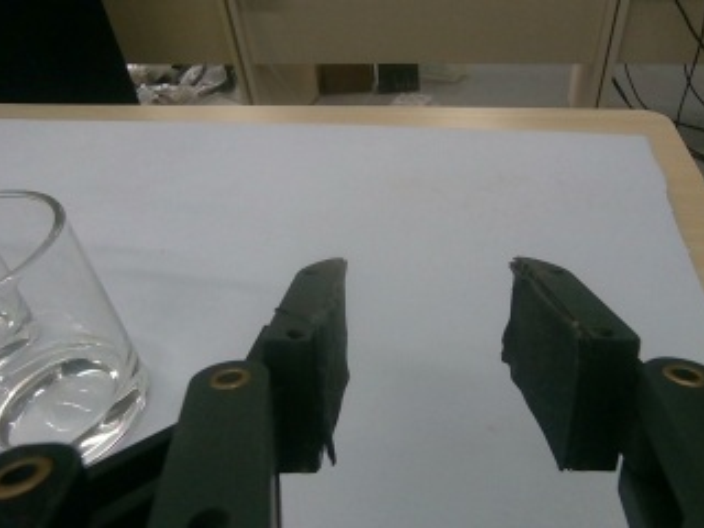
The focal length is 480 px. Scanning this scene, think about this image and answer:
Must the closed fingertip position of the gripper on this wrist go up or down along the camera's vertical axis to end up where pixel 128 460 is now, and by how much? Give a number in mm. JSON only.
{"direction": "down", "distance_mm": 19}

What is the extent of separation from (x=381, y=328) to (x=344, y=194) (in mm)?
120

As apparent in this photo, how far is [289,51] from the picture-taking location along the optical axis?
5.450 feet

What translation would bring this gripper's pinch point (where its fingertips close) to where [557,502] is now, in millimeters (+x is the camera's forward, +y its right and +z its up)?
(40, 50, -72)

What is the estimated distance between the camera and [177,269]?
10.74 inches

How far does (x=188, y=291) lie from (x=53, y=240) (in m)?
0.110

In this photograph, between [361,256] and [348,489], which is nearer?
[348,489]

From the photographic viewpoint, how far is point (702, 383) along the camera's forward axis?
0.060 metres

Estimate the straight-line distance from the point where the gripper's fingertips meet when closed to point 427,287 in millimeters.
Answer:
127

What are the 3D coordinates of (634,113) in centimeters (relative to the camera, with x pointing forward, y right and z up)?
(40.7, 25.2, 13.4)

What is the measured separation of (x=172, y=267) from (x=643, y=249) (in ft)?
0.836

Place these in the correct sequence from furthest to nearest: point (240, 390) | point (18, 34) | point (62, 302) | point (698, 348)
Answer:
point (18, 34)
point (698, 348)
point (62, 302)
point (240, 390)

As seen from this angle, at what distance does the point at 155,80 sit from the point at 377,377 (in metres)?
2.853

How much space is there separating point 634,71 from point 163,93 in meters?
2.234

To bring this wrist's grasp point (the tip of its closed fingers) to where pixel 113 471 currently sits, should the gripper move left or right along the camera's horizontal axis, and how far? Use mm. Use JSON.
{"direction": "left", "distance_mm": 48}

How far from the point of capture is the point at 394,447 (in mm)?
174

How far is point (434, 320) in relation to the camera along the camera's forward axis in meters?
0.220

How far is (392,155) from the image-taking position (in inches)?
13.61

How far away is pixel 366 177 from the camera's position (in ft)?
1.071

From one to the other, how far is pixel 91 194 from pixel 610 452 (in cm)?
37.0

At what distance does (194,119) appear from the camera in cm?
49.6

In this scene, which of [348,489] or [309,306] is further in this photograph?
[348,489]

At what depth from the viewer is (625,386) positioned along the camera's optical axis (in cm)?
6.7

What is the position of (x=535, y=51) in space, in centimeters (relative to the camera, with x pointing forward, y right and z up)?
(144.0, 57.0, 65.9)

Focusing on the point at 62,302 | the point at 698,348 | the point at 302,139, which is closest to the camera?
the point at 62,302

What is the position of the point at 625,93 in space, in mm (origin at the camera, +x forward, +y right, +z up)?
(1929, 1156, 721)

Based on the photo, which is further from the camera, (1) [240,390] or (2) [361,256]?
(2) [361,256]
